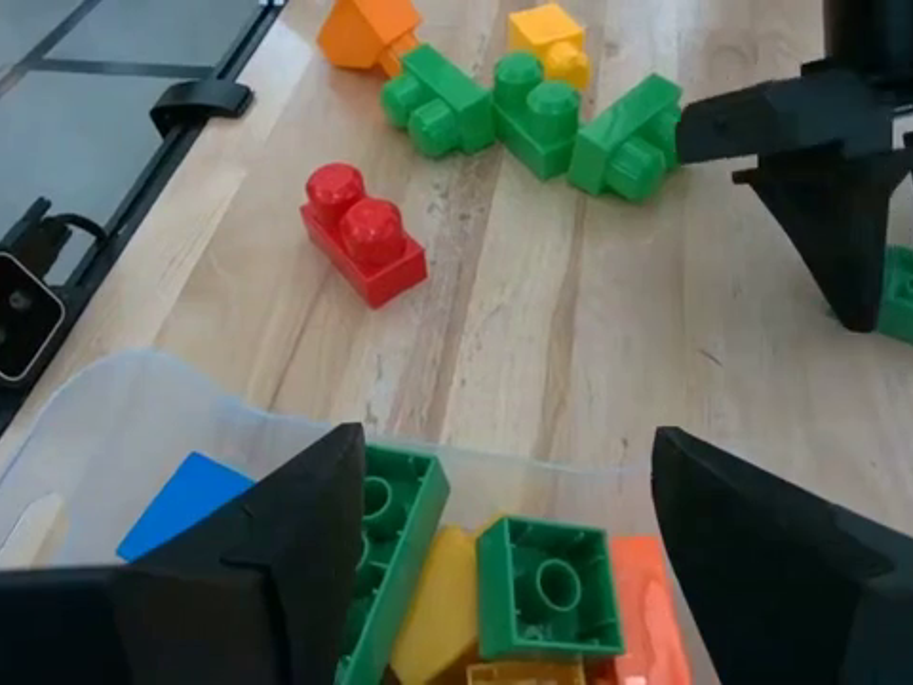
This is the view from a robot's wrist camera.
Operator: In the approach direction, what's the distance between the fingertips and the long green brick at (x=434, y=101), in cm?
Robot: 24.8 centimetres.
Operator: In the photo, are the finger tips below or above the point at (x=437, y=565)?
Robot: In the photo, the finger tips are above the point at (x=437, y=565).
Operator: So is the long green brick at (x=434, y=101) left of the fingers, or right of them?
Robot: It's left for the long green brick at (x=434, y=101).
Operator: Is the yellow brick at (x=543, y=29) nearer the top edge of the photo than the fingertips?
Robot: Yes.
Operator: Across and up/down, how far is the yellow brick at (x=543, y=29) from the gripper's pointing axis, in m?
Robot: In the gripper's own frame, pointing the fingers straight at the yellow brick at (x=543, y=29) calls for a shift of 0.037 metres to the right and 0.101 metres up.
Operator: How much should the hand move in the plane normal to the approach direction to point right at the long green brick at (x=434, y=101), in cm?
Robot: It's 2.2 centimetres to the left and 6.3 centimetres up in the gripper's frame.
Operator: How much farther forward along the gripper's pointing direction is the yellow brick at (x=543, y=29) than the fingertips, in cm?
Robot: I'd say 28.3 centimetres.
